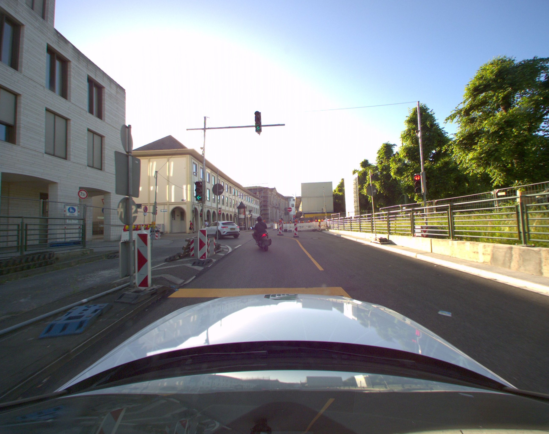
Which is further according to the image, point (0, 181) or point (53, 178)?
point (53, 178)

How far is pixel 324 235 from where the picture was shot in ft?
59.7

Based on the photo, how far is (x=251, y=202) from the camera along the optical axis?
7029cm

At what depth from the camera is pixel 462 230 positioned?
22.0 ft

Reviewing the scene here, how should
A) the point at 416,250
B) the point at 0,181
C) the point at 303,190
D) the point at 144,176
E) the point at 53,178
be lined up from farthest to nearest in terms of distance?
the point at 303,190, the point at 144,176, the point at 53,178, the point at 0,181, the point at 416,250

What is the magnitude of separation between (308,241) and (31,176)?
15.6 metres

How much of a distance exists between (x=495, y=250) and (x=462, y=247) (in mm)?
992

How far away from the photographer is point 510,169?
37.2ft

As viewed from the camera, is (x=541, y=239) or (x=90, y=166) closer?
(x=541, y=239)

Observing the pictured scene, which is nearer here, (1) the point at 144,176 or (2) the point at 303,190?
(1) the point at 144,176

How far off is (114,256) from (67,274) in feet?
8.47

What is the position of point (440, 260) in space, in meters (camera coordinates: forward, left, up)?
(6.57, -5.19, -1.42)

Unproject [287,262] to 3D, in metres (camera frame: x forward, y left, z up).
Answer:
(7.28, -0.34, -1.62)

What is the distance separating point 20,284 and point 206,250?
4.42 m

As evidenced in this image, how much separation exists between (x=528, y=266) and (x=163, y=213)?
32.8m

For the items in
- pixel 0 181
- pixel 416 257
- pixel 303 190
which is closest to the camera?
pixel 416 257

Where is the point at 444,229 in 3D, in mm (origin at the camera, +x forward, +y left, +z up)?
(7315, -5917, -483)

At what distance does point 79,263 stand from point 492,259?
42.5ft

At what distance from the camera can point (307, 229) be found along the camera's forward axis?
30.1 m

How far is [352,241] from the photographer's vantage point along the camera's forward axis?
42.1ft

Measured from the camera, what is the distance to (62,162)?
1224cm

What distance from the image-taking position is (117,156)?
4288 mm

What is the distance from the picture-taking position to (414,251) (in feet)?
26.6
